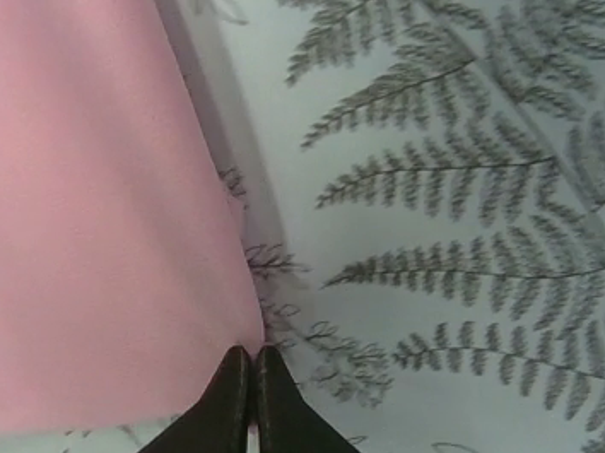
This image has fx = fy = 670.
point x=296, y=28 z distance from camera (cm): 13.0
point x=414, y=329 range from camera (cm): 14.4
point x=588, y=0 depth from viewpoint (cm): 11.7
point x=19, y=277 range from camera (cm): 16.2
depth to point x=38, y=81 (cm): 14.2
